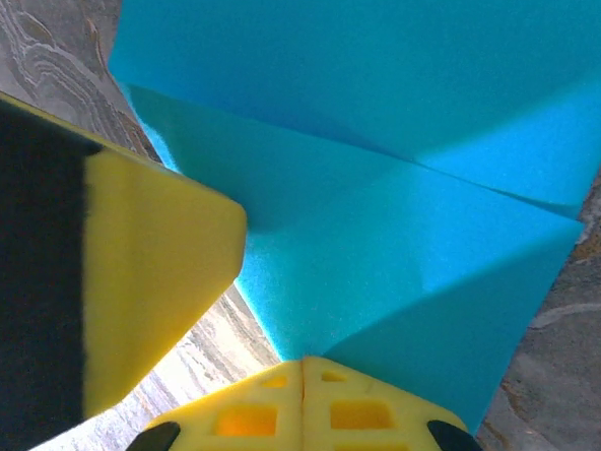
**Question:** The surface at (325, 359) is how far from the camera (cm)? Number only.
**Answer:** 8.9

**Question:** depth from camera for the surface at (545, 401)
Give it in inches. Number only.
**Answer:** 2.8

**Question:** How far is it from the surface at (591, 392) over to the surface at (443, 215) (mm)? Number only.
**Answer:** 40

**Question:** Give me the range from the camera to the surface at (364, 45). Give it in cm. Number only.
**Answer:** 7.1

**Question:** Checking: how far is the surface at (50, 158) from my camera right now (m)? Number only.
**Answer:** 0.042

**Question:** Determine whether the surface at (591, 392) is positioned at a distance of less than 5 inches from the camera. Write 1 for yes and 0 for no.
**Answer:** 1

